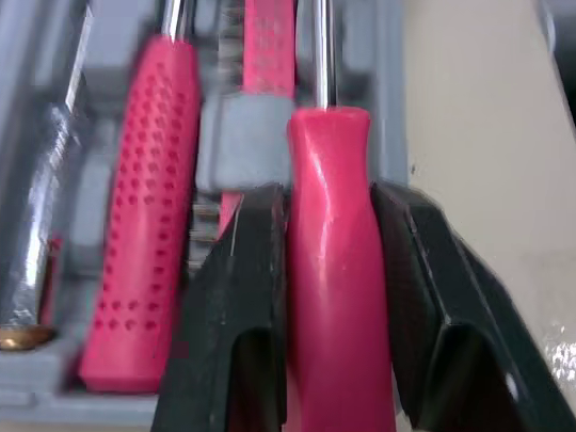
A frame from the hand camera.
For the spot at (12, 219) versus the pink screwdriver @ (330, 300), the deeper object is the spot at (12, 219).
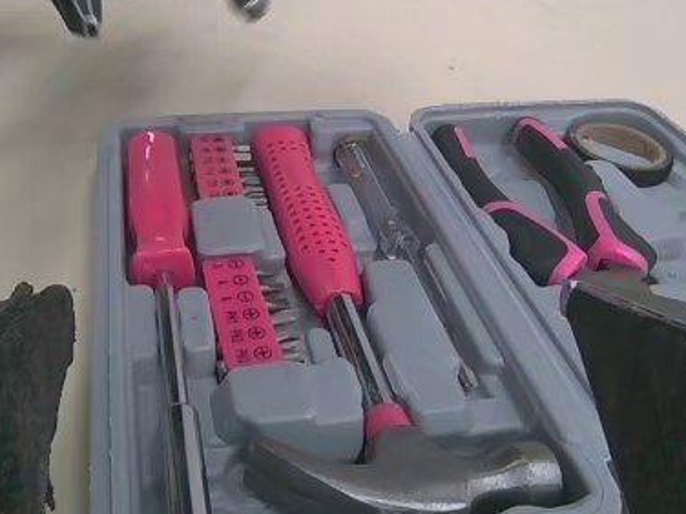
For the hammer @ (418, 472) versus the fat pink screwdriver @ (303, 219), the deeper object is the fat pink screwdriver.
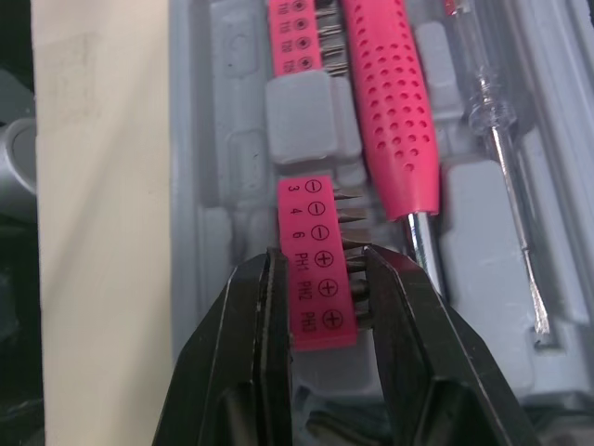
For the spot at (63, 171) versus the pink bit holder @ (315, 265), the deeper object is the spot at (63, 171).
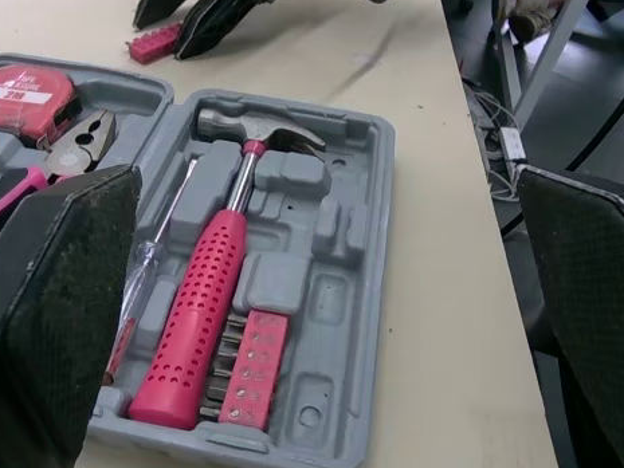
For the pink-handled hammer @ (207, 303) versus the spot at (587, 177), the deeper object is the pink-handled hammer @ (207, 303).
